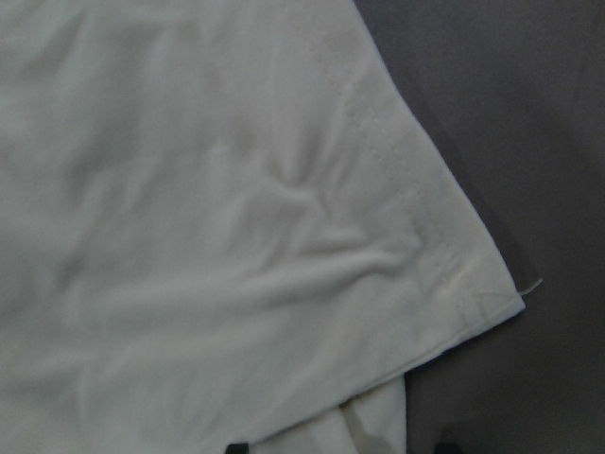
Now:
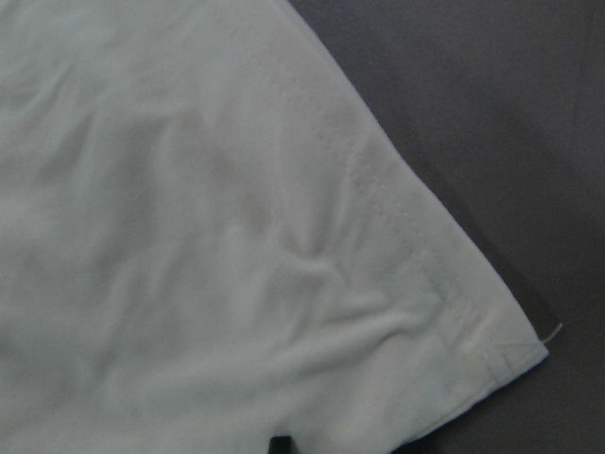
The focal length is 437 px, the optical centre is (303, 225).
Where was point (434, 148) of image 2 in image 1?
[435, 87]
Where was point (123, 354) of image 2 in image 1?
[89, 266]
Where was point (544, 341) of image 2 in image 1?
[521, 294]
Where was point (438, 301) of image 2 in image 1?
[418, 243]
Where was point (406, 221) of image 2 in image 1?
[396, 159]
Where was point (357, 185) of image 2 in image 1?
[351, 117]
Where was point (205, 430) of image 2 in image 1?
[164, 352]
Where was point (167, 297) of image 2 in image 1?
[141, 212]
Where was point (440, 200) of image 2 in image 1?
[434, 142]
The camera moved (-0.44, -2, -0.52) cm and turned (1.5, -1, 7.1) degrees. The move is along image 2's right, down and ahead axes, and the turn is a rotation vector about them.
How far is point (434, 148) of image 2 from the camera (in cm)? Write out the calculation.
In image 1: (435, 87)
Lens distortion: small
With the camera's turn undone = (435, 87) rotated by (-1.5, 1, -7.1) degrees = (425, 83)
Disparity in y = 83 − 148 = -65 px
Pixels from centre = 83 − 225 = -142 px
Depth = (focal length × move down − pixels from centre × move ahead) / disparity = (437 × (-2) − (-142) × (-0.52)) / (-65) = (-874 − 73.84) / (-65) = -947.84 / (-65) = 14.6 cm
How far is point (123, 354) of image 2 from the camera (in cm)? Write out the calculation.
In image 1: (89, 266)
Lens distortion: small
With the camera's turn undone = (89, 266) rotated by (-1.5, 1, -7.1) degrees = (105, 303)
Disparity in y = 303 − 354 = -51 px
Pixels from centre = 303 − 225 = 78 px
Depth = (focal length × move down − pixels from centre × move ahead) / disparity = (437 × (-2) − 78 × (-0.52)) / (-51) = (-874 − (-40.56)) / (-51) = -833.44 / (-51) = 16.3 cm
